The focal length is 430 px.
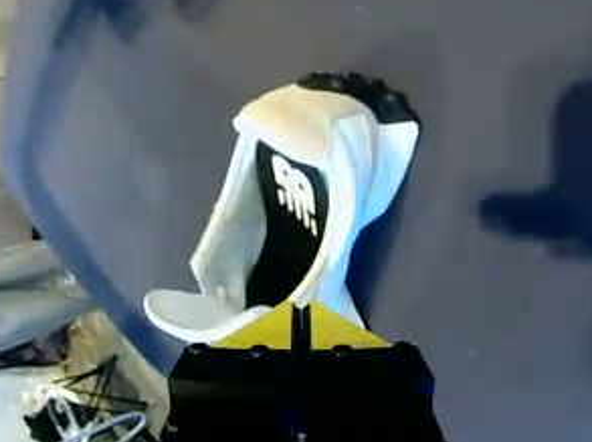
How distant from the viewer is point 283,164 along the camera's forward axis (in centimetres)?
25.5

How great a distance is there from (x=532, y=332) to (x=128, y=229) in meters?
0.441

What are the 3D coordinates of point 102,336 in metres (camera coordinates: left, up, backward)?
(1.107, -0.703, -2.229)

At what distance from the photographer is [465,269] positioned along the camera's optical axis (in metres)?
0.286

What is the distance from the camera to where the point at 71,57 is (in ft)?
1.664

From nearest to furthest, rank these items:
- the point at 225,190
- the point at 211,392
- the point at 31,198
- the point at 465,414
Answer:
the point at 211,392 → the point at 225,190 → the point at 465,414 → the point at 31,198

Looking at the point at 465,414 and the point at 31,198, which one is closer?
the point at 465,414

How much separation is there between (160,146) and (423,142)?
0.276 meters

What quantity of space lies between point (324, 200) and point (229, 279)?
0.095 m

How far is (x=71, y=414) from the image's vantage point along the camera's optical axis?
1.811 meters

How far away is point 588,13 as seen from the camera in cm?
19.6

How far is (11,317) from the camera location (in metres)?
1.330

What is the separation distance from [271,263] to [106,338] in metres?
2.270

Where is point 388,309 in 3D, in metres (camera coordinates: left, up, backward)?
(-0.072, -0.071, -0.326)

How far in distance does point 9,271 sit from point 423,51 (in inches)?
66.06

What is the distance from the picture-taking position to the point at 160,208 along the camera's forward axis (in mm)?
448

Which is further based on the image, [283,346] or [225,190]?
[225,190]

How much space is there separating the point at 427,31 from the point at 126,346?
2226 millimetres

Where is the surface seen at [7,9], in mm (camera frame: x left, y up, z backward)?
(1170, 782, -1249)

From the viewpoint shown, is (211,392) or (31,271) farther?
(31,271)

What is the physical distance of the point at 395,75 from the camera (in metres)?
0.280

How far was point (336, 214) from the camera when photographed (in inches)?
9.25

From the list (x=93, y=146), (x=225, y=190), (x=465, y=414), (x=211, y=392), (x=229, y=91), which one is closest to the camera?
(x=211, y=392)
